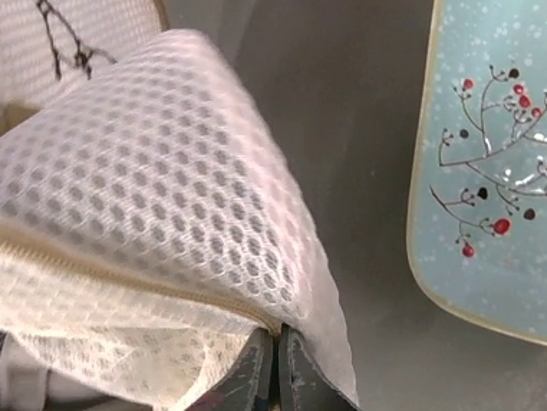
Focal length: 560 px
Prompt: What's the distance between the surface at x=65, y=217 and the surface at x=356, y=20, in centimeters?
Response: 20 cm

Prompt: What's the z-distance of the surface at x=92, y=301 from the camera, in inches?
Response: 5 in

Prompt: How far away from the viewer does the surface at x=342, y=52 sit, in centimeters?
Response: 29 cm

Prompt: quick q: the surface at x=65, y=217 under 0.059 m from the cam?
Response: No

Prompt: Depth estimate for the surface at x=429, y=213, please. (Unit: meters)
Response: 0.23 m

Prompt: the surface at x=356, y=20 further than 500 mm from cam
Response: No

